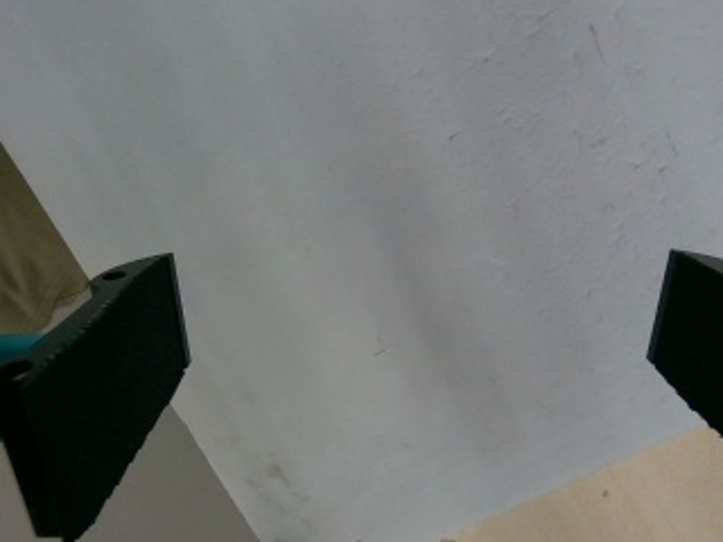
<question>What's the camera's distance to the spot at 536,319? (Unit: m) Just the number.</question>
<answer>0.213</answer>
<question>How far is the spot at 279,256 from where the picture was taken? (Unit: m) Just the number.</question>
<answer>0.211</answer>
<question>What is the depth value of the spot at 150,93? (Unit: m) Just the number.</question>
<answer>0.201</answer>
<question>Between the spot at 312,240 and the spot at 317,502, how far is it? (Unit: m) Just the number.</question>
<answer>0.124</answer>
<question>What's the as-the-crow-flies distance from the spot at 279,256 to the spot at 150,93? (Unit: m) Just the number.</question>
<answer>0.084</answer>
<question>How far is the spot at 312,240 from where the picture was taken? (Unit: m) Just the number.</question>
<answer>0.210</answer>
